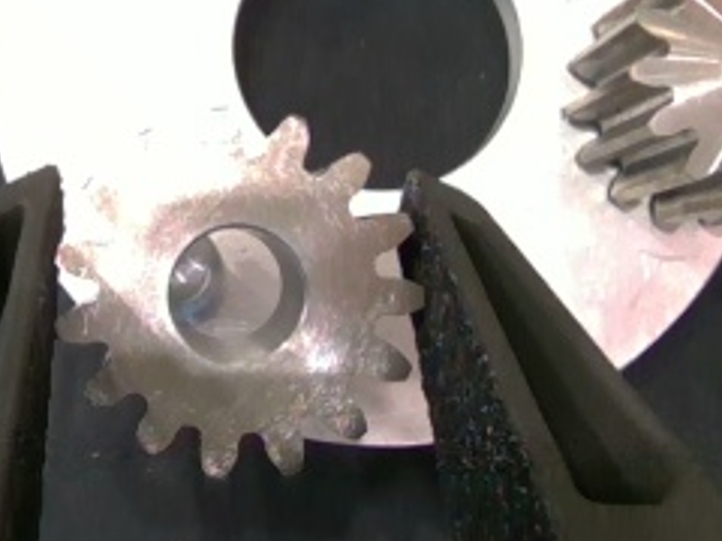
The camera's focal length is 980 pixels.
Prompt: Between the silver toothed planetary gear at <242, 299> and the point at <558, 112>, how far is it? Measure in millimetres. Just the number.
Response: 95

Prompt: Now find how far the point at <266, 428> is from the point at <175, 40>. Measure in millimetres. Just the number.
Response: 91

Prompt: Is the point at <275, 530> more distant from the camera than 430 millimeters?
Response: nope

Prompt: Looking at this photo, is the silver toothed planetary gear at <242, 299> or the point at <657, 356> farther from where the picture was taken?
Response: point at <657, 356>

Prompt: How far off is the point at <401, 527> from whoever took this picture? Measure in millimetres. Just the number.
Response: 184

